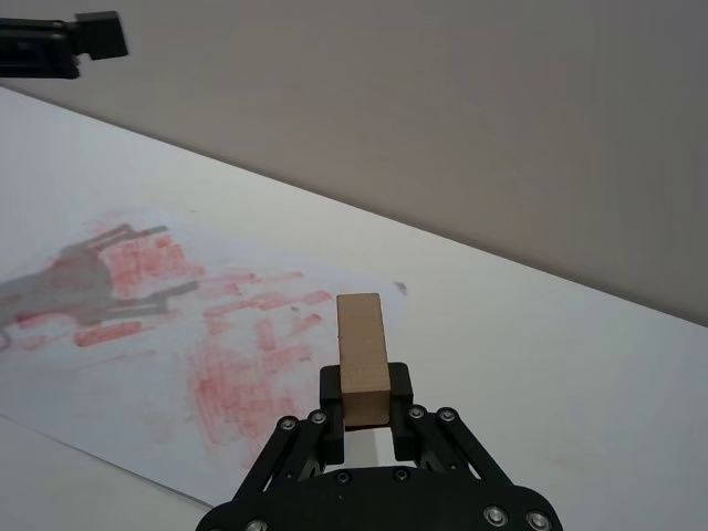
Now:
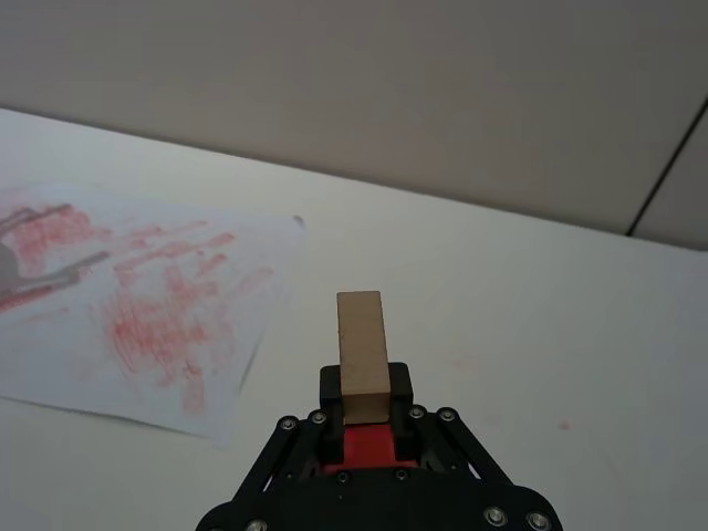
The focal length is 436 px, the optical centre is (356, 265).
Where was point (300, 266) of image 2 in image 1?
[402, 341]
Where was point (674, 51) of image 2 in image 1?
out of view
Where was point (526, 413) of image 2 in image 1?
out of view
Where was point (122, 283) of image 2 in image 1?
[211, 332]
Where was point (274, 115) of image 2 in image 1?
[387, 167]
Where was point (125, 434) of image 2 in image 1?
[199, 517]
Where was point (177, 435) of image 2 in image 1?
hidden
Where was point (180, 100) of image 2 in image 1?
[290, 139]
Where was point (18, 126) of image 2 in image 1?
[127, 146]
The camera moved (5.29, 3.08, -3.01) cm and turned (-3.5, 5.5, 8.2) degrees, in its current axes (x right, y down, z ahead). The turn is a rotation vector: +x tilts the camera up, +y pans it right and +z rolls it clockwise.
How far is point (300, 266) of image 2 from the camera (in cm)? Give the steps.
In image 1: (402, 341)
Lens distortion: small
Corrected for the turn = (402, 341) rotated by (3.5, -5.5, -8.2) degrees = (368, 309)
Parallax in x = 368 - 300 = 68 px
Pixels from centre = 368 - 356 = 12 px
Depth = (focal length * move right - pixels from centre * move ahead) / parallax = (436 * 5.29 - 12 * (-3.01)) / 68 = (2306.44 - (-36.12)) / 68 = 2342.56 / 68 = 34.4 cm
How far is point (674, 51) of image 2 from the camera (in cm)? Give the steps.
In image 1: out of view, so can't triangulate
Estimated depth: about 30.5 cm
